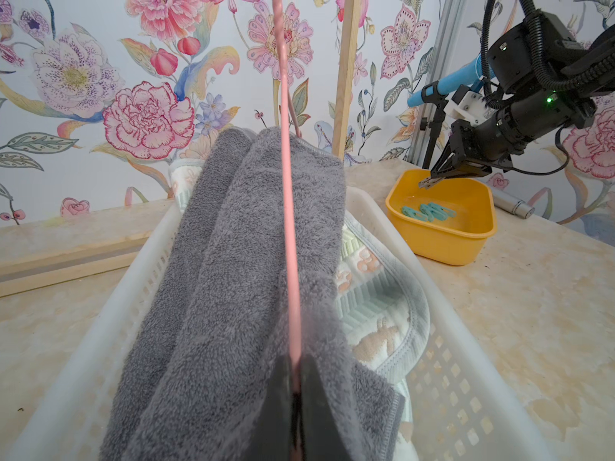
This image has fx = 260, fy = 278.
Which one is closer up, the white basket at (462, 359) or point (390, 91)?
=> the white basket at (462, 359)
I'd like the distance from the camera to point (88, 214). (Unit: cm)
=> 48.5 cm
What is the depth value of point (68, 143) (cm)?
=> 43.1 cm
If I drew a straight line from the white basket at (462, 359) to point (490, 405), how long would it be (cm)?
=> 2.7 cm
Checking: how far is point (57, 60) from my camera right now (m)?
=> 0.380 m
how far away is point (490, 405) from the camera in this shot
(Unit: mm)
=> 159 mm
